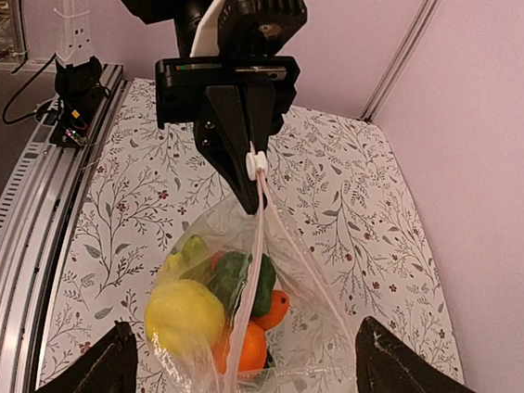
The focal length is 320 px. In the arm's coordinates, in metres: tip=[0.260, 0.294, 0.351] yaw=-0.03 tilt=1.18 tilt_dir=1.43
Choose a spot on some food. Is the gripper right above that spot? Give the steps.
Food: pixel (183, 311)
Spot straight below the gripper: (180, 387)
Error right in the picture ≈ -0.013 m
Error up in the picture ≈ 0.052 m
Picture right, in the arm's axes = (cos(yaw), sin(yaw)) = (cos(-0.03), sin(-0.03)) = (1.000, -0.030)
Picture up, in the arm's axes = (-sin(yaw), cos(yaw)) = (0.030, 1.000)
Move = error right × picture right + error up × picture up = -0.013 × (1.000, -0.030) + 0.052 × (0.030, 1.000) = (-0.011, 0.052) m
New position = tip + move = (0.260, 0.294) + (-0.011, 0.052) = (0.249, 0.346) m
Length of the move = √((-0.011)² + 0.052²) = 0.053 m
Lined up (within 0.02 m)? 0.053 ≥ 0.02, so no
